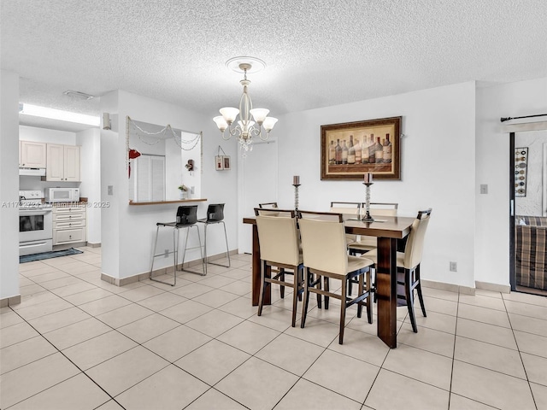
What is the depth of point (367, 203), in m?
2.88
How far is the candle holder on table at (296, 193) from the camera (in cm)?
310.0
